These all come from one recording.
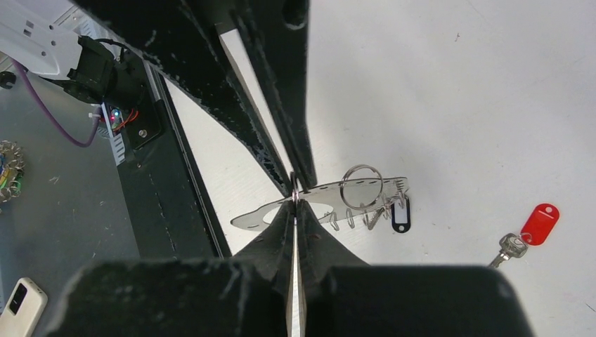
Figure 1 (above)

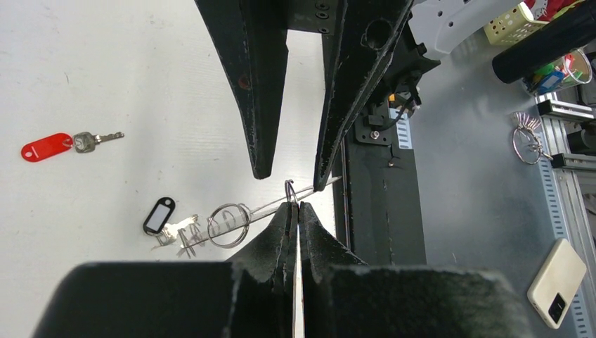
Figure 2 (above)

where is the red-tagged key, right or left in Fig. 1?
Right.
